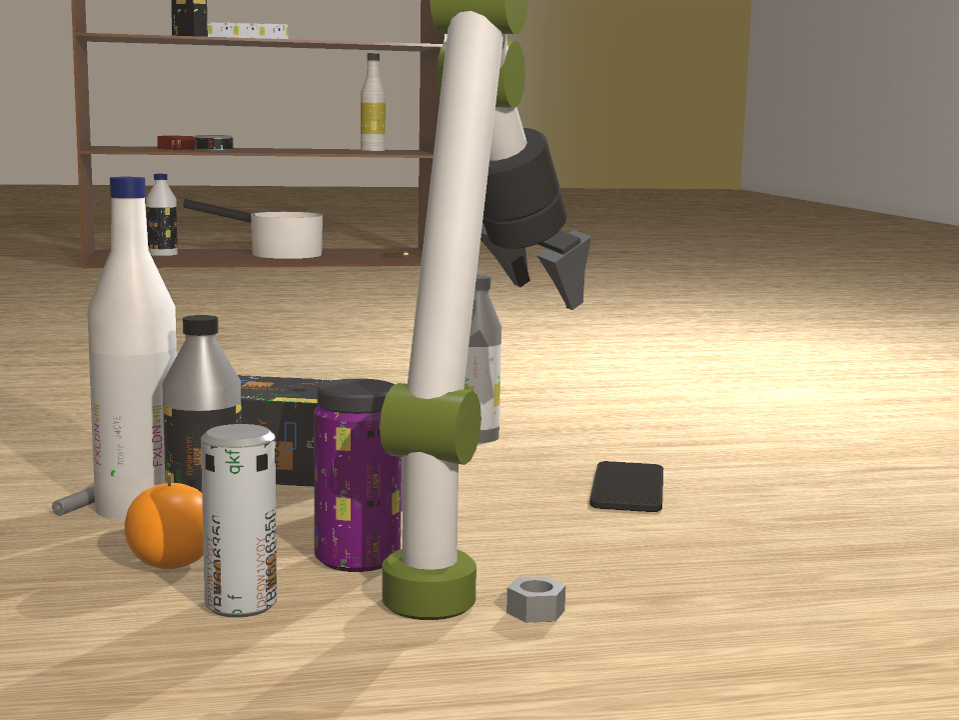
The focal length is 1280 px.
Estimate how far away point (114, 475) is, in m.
1.137
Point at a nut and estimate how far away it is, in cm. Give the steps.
Pixel: (535, 599)
Endpoints: (506, 599), (564, 599)
Size in the image = 564 − 506 = 58 px
Real size ≈ 4.3 cm
Depth = focal length × real size / size in the image = 1280 × 4.3 / 58 = 94.9 cm
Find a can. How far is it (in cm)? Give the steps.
Pixel: (239, 519)
Endpoints: (237, 424), (240, 616)
Size in the image = √((240 − 237)² + (616 − 424)²) = 192 px
Real size ≈ 13.9 cm
Depth = focal length × real size / size in the image = 1280 × 13.9 / 192 = 92.7 cm
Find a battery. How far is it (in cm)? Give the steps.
Pixel: (74, 501)
Endpoints: (53, 509), (94, 494)
Size in the image = √((94 − 53)² + (509 − 494)²) = 44 px
Real size ≈ 4.2 cm
Depth = focal length × real size / size in the image = 1280 × 4.2 / 44 = 122.2 cm
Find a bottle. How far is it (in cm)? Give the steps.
Pixel: (128, 358)
Endpoints: (89, 349), (176, 346)
Size in the image = √((176 − 89)² + (349 − 346)²) = 87 px
Real size ≈ 7.4 cm
Depth = focal length × real size / size in the image = 1280 × 7.4 / 87 = 108.9 cm
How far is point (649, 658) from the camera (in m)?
0.880
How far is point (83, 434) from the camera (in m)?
1.429
